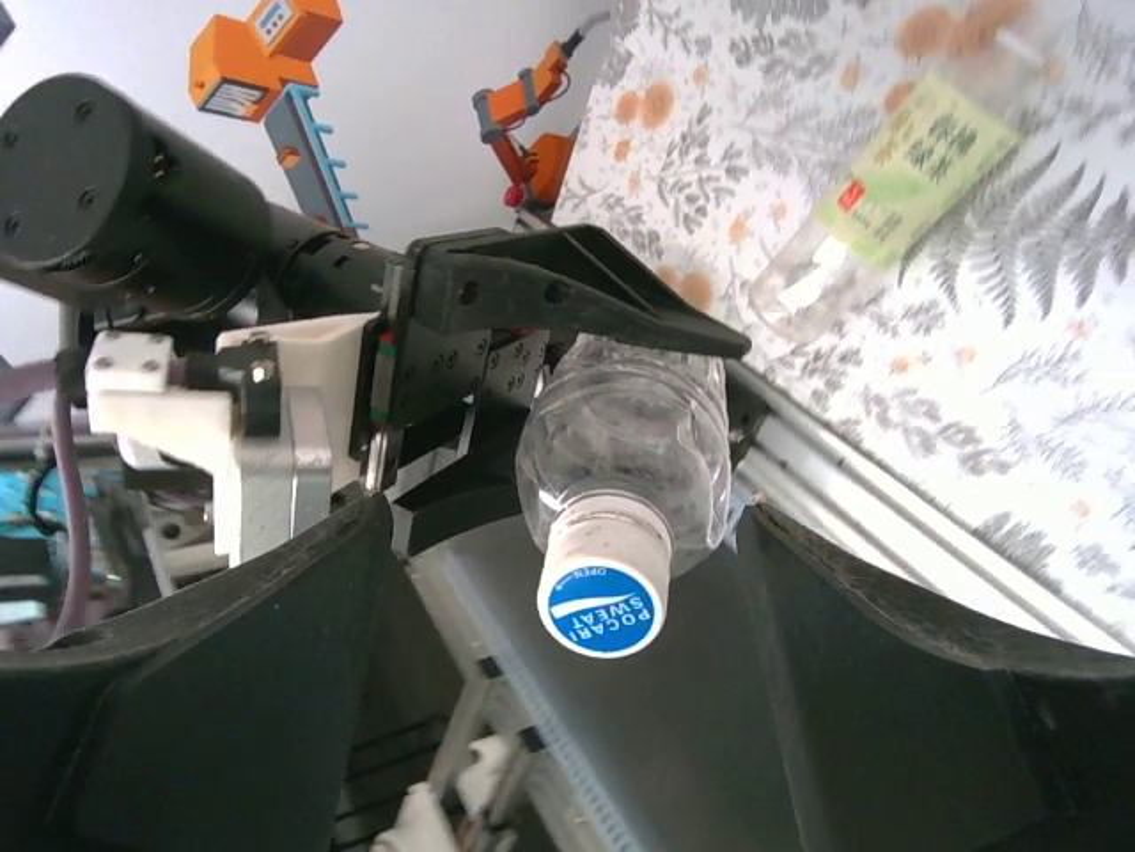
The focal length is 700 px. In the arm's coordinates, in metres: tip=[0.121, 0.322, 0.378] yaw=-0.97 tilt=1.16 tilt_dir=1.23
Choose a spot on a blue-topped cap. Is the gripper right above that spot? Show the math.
Blue-topped cap: pixel (603, 588)
Where the gripper would land: (1119, 450)
Gap right in the picture ~ 0.003 m
Gap up in the picture ~ -0.018 m
Picture right, in the arm's axes = (cos(yaw), sin(yaw)) = (cos(-0.97), sin(-0.97)) = (0.565, -0.825)
Picture up, in the arm's axes = (-sin(yaw), cos(yaw)) = (0.825, 0.565)
Move = gap right * picture right + gap up * picture up = 0.003 * (0.565, -0.825) + (-0.018) * (0.825, 0.565) = (-0.013, -0.013) m
New position = tip + move = (0.121, 0.322) + (-0.013, -0.013) = (0.108, 0.309) m
Distance to move = sqrt((-0.013)**2 + (-0.013)**2) = 0.018 m
Lined up (within 0.02 m)? 0.018 < 0.02, so yes
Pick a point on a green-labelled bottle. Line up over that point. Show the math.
Green-labelled bottle: pixel (905, 169)
Where the gripper would land: (1119, 450)
Gap right in the picture ~ -0.087 m
Gap up in the picture ~ 0.158 m
Picture right, in the arm's axes = (cos(yaw), sin(yaw)) = (cos(-0.97), sin(-0.97)) = (0.565, -0.825)
Picture up, in the arm's axes = (-sin(yaw), cos(yaw)) = (0.825, 0.565)
Move = gap right * picture right + gap up * picture up = -0.087 * (0.565, -0.825) + 0.158 * (0.825, 0.565) = (0.081, 0.161) m
New position = tip + move = (0.121, 0.322) + (0.081, 0.161) = (0.202, 0.483) m
Distance to move = sqrt(0.081**2 + 0.161**2) = 0.180 m
Already lined up (within 0.02 m)? 0.180 >= 0.02, so no
